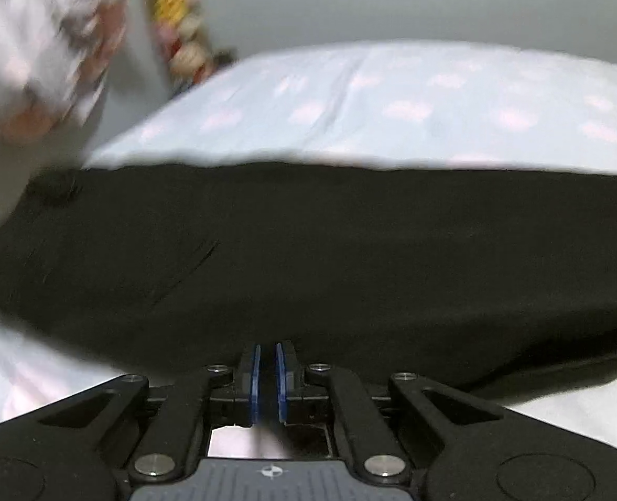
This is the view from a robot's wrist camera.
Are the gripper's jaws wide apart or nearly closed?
The jaws are nearly closed.
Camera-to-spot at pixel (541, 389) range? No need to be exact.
190 mm
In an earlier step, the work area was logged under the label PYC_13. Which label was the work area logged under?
It was logged under the label PYC_13.
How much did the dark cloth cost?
Can't tell from the photo.
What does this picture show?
A two-jawed gripper is facing a piece of dark cloth lying on pale blue and white bedding with pink spots.
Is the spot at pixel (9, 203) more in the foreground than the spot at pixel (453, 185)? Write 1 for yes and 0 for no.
0
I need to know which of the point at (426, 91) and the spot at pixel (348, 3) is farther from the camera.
The spot at pixel (348, 3)
